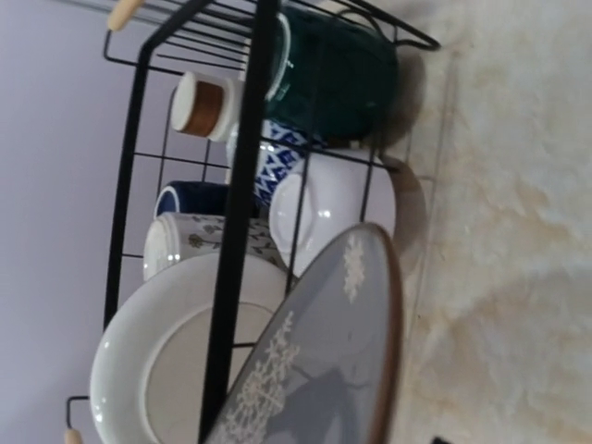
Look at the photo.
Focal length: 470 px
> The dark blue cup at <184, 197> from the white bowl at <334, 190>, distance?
197 mm
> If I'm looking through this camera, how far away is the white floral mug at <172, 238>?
371 mm
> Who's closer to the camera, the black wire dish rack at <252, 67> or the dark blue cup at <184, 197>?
the black wire dish rack
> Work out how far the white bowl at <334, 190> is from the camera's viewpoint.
311 mm
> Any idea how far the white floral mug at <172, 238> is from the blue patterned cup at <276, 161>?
107 mm
